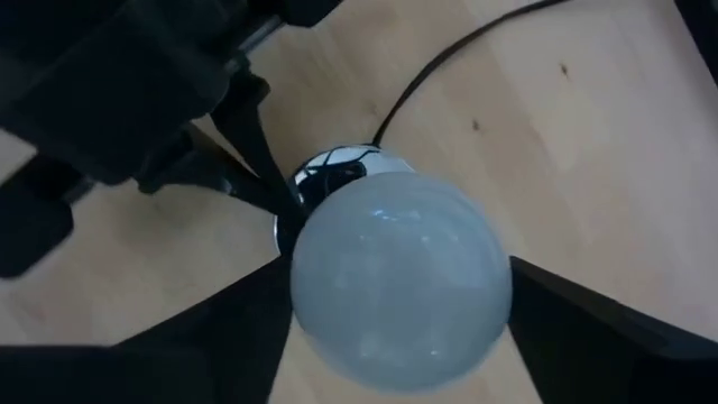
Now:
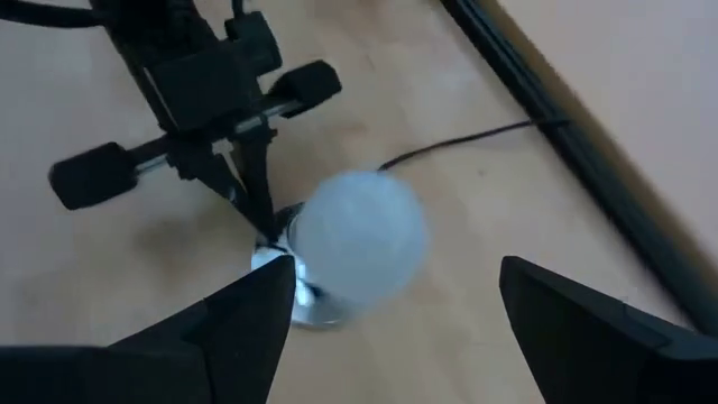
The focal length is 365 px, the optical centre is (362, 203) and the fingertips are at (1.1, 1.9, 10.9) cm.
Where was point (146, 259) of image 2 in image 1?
[144, 244]
